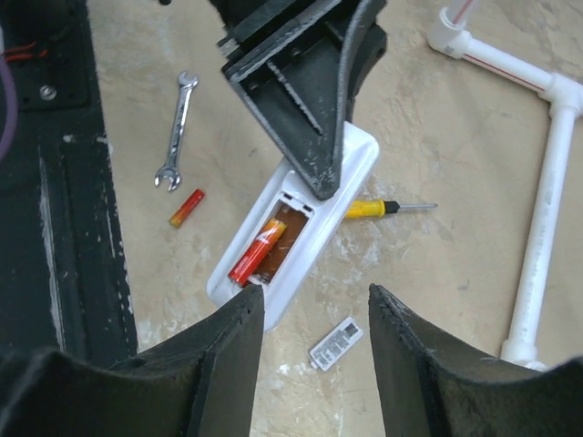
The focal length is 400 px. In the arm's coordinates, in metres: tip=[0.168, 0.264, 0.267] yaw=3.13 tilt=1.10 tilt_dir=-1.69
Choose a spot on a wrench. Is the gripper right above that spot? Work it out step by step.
Wrench: at (168, 172)
Going straight down, the gripper lands at: (289, 308)
Error right in the image ≈ -0.106 m
Error up in the image ≈ 0.143 m
Image right, in the arm's axes = (cos(yaw), sin(yaw)) = (cos(3.13), sin(3.13)) = (-1.000, 0.012)
Image up, in the arm's axes = (-sin(yaw), cos(yaw)) = (-0.012, -1.000)
Move = error right × image right + error up × image up = -0.106 × (-1.000, 0.012) + 0.143 × (-0.012, -1.000) = (0.104, -0.144) m
Goal = tip + move = (0.168, 0.264) + (0.104, -0.144) = (0.272, 0.120) m
Length of the move = √(0.104² + (-0.144)²) = 0.178 m
Lined up (within 0.02 m)? 0.178 ≥ 0.02, so no
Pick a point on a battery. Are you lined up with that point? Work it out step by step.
Battery: at (272, 229)
Going straight down, the gripper lands at: (289, 308)
Error right in the image ≈ -0.011 m
Error up in the image ≈ 0.043 m
Image right, in the arm's axes = (cos(yaw), sin(yaw)) = (cos(3.13), sin(3.13)) = (-1.000, 0.012)
Image up, in the arm's axes = (-sin(yaw), cos(yaw)) = (-0.012, -1.000)
Move = error right × image right + error up × image up = -0.011 × (-1.000, 0.012) + 0.043 × (-0.012, -1.000) = (0.010, -0.043) m
Goal = tip + move = (0.168, 0.264) + (0.010, -0.043) = (0.178, 0.221) m
Length of the move = √(0.010² + (-0.043)²) = 0.044 m
Lined up (within 0.02 m)? 0.044 ≥ 0.02, so no
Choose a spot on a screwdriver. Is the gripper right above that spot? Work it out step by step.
Screwdriver: at (372, 208)
Going straight down, the gripper lands at: (289, 308)
Error right in the image ≈ 0.104 m
Error up in the image ≈ 0.113 m
Image right, in the arm's axes = (cos(yaw), sin(yaw)) = (cos(3.13), sin(3.13)) = (-1.000, 0.012)
Image up, in the arm's axes = (-sin(yaw), cos(yaw)) = (-0.012, -1.000)
Move = error right × image right + error up × image up = 0.104 × (-1.000, 0.012) + 0.113 × (-0.012, -1.000) = (-0.105, -0.112) m
Goal = tip + move = (0.168, 0.264) + (-0.105, -0.112) = (0.063, 0.152) m
Length of the move = √((-0.105)² + (-0.112)²) = 0.154 m
Lined up (within 0.02 m)? 0.154 ≥ 0.02, so no
